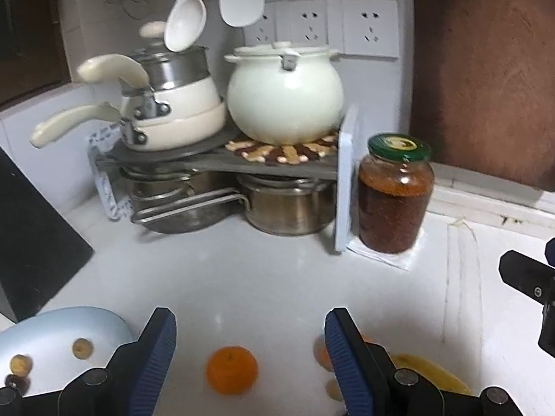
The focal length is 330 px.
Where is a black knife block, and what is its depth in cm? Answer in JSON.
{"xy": [5, 237], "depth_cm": 31.5}
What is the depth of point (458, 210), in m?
0.461
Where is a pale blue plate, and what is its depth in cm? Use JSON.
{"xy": [52, 328], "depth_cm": 33.4}
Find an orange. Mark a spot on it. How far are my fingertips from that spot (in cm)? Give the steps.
Where the fingertips would meet: at (249, 316), depth ~ 13.1 cm
Orange: at (232, 370), depth ~ 26.3 cm
Forward = object depth - fingertip depth = 26.3 - 13.1 = 13.2 cm
Right of the fingertips ~ -1.5 cm
Down from the fingertips ~ 8.5 cm
Straight-line distance = sqrt(forward**2 + right**2 + down**2) = sqrt(13.2**2 + (-1.5)**2 + 8.5**2) = 15.8 cm
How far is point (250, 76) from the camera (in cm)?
37.0
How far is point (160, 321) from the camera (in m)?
0.105
